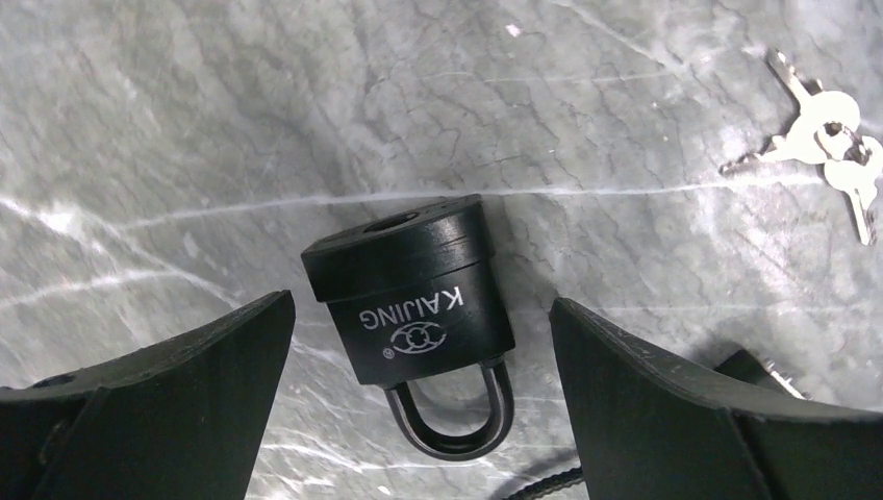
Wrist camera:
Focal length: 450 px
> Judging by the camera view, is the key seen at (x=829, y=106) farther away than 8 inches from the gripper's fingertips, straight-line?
no
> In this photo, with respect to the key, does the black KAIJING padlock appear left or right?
left
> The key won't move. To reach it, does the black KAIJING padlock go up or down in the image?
up
